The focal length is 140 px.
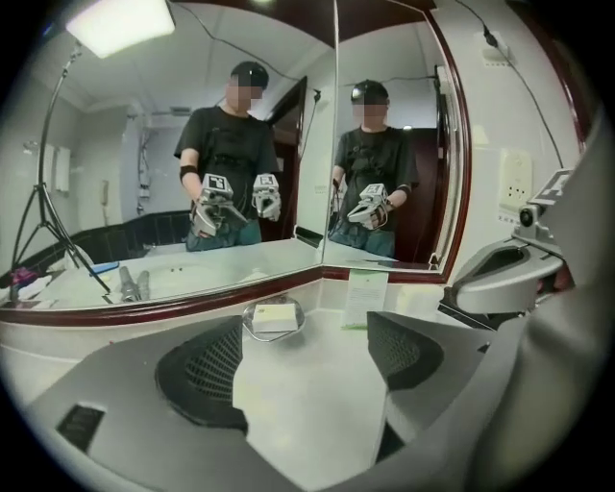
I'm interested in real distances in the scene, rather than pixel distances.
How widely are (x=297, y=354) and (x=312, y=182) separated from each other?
0.772m

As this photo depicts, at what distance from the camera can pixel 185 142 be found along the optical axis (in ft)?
1.583

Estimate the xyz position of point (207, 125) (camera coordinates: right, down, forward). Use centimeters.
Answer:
(-46.3, -56.4, 49.6)

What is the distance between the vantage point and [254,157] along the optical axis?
675 mm

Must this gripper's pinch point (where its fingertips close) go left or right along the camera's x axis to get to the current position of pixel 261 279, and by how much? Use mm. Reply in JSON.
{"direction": "left", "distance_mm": 90}

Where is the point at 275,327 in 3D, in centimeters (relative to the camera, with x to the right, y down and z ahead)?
(-4.6, 13.5, 21.1)

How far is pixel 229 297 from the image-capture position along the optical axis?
23.0 cm

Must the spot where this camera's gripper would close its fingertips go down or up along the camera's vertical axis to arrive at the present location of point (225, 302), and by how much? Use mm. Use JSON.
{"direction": "down", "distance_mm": 51}

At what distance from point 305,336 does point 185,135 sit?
0.929m

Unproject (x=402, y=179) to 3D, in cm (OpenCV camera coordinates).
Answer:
(50.5, -33.1, 62.6)

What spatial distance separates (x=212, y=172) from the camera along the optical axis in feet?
1.959

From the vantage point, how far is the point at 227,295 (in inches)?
9.02

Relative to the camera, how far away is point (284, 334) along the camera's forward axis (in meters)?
0.212

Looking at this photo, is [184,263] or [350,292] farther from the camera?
[184,263]

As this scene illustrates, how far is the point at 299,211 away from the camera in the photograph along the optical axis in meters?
0.911

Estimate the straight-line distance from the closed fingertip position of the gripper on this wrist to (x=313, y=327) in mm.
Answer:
259

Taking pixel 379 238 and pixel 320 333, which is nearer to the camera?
pixel 320 333

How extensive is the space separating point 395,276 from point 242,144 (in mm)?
841

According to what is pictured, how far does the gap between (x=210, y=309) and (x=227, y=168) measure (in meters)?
0.677

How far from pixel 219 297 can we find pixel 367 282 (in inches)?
12.01

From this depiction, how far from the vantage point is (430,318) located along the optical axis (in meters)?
0.290

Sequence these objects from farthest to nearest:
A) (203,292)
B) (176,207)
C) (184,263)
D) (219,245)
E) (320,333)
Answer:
(176,207) → (219,245) → (184,263) → (320,333) → (203,292)

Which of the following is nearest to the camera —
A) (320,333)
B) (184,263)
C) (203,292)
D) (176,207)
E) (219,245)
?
(203,292)

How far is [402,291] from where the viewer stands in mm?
319

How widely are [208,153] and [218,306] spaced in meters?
0.714

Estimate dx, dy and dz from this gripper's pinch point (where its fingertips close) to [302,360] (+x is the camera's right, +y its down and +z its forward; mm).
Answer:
(-12, 177, 127)

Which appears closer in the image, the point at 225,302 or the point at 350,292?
the point at 225,302
